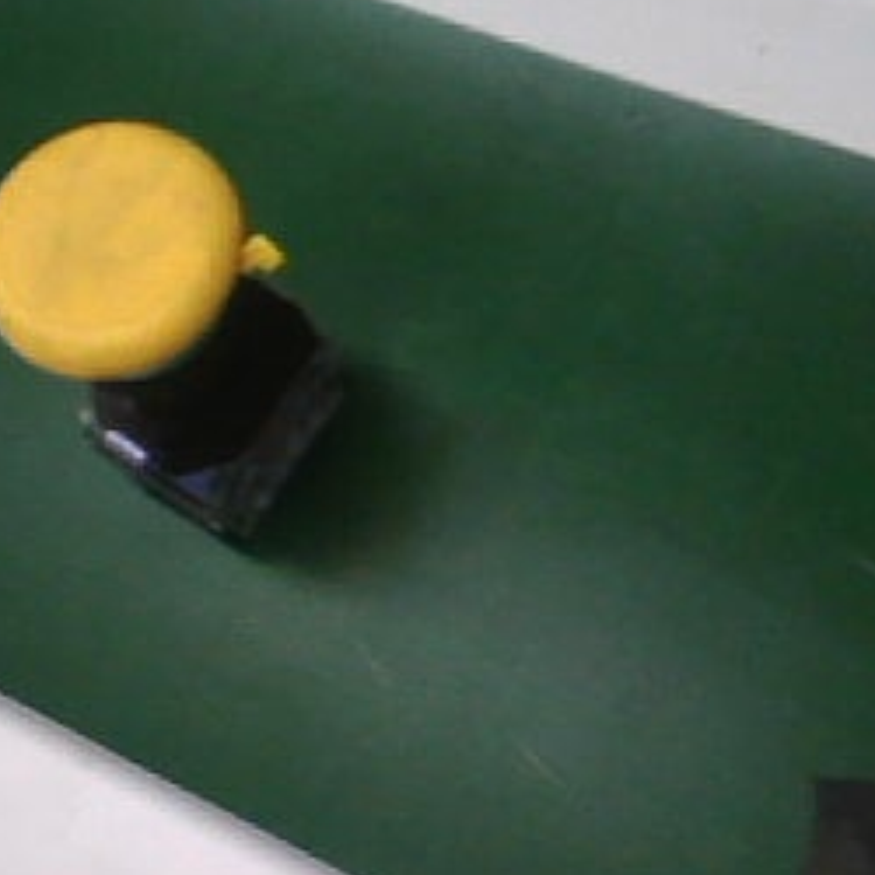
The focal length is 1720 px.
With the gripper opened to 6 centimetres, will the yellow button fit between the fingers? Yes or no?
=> Yes
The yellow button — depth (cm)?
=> 22.6
